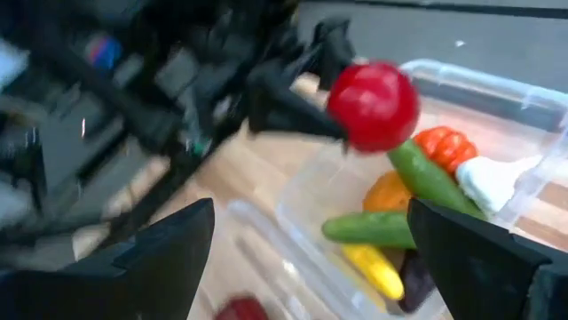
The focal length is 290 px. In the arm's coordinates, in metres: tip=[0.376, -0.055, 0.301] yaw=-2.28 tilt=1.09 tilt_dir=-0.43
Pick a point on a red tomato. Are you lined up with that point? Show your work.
Red tomato: at (374, 103)
Spot straight below the gripper: below the picture
Error right in the picture ≈ 0.026 m
Error up in the picture ≈ 0.091 m
Picture right, in the arm's axes = (cos(yaw), sin(yaw)) = (cos(-2.28), sin(-2.28)) = (-0.651, -0.759)
Picture up, in the arm's axes = (-sin(yaw), cos(yaw)) = (0.759, -0.651)
Move = error right * picture right + error up * picture up = 0.026 * (-0.651, -0.759) + 0.091 * (0.759, -0.651) = (0.052, -0.079) m
New position = tip + move = (0.376, -0.055) + (0.052, -0.079) = (0.428, -0.134) m
Distance to move = sqrt(0.052^2 + (-0.079)^2) = 0.095 m
Lined up (within 0.02 m)? 0.095 >= 0.02, so no
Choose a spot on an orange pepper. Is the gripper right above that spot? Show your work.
Orange pepper: at (445, 143)
Spot straight below the gripper: below the picture
Error right in the picture ≈ 0.080 m
Error up in the picture ≈ 0.179 m
Picture right, in the arm's axes = (cos(yaw), sin(yaw)) = (cos(-2.28), sin(-2.28)) = (-0.651, -0.759)
Picture up, in the arm's axes = (-sin(yaw), cos(yaw)) = (0.759, -0.651)
Move = error right * picture right + error up * picture up = 0.080 * (-0.651, -0.759) + 0.179 * (0.759, -0.651) = (0.084, -0.177) m
New position = tip + move = (0.376, -0.055) + (0.084, -0.177) = (0.460, -0.232) m
Distance to move = sqrt(0.084^2 + (-0.177)^2) = 0.196 m
Lined up (within 0.02 m)? 0.196 >= 0.02, so no
